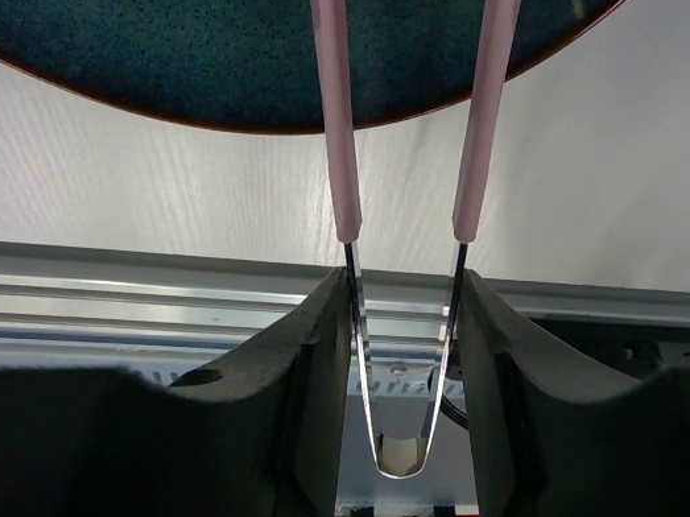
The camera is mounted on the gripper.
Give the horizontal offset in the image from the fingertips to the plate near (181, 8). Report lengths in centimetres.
5.8 centimetres left
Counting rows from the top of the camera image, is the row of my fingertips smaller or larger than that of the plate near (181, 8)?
larger
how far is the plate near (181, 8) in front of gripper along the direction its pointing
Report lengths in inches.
1.8 inches
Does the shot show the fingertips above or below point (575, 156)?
below
